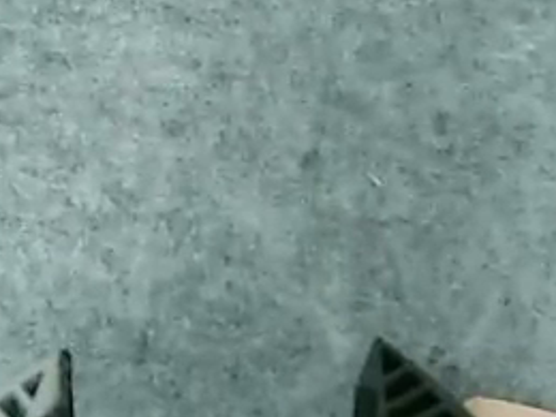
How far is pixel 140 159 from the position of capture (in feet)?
0.560

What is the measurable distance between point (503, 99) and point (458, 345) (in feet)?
0.156

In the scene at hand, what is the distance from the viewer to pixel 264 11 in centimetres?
18.4

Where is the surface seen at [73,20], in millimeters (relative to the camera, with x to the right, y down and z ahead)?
(-37, -35, 177)

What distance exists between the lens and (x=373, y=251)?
0.174 metres

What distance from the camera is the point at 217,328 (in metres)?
0.164

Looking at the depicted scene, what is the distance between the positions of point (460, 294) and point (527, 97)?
41mm

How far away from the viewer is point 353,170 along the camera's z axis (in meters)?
0.178

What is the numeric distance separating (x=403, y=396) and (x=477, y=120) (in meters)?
0.074

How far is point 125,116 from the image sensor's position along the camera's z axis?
6.80 inches

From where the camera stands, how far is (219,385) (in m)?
0.162

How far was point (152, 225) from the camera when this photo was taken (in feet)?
0.549

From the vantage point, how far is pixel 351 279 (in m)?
0.172

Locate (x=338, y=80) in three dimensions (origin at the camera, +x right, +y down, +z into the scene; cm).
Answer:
(1.1, -2.4, 18.3)

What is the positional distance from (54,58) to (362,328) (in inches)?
2.86

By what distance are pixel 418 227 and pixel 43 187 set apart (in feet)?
0.218

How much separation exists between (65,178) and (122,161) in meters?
0.011

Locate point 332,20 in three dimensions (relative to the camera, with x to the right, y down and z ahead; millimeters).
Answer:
(10, -35, 186)
